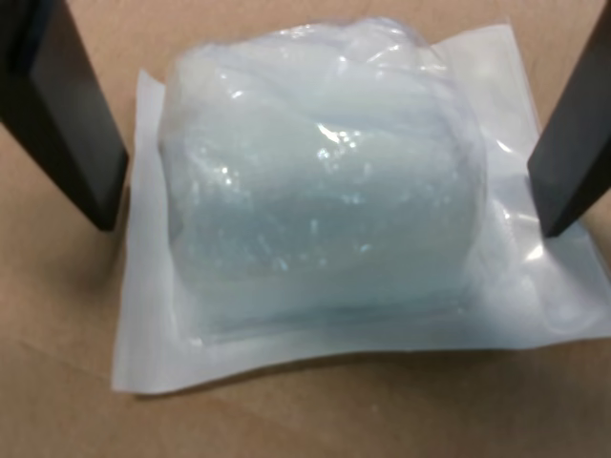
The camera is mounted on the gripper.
How far away from the viewer does the surface at (x=482, y=278) sit? roughly 0.105 meters
Which is more close to camera, the surface at (x=514, y=419) or the surface at (x=480, y=31)? the surface at (x=514, y=419)
Report the depth value at the packet at (x=321, y=191). roughly 0.090 meters
For this image, is the surface at (x=441, y=242) less than 0.2 meters away from the camera? (yes/no) yes
distance from camera to the surface at (x=273, y=210)? roughly 0.090 meters
Tell me if the surface at (x=526, y=430) is beyond 0.2 meters from the camera. (yes/no) no
what is distance between the surface at (x=188, y=165) and the packet at (x=321, y=191) roughly 0.022 meters
Could you tell me how far apart the surface at (x=526, y=430) and the surface at (x=482, y=278) really are? roughly 0.026 meters
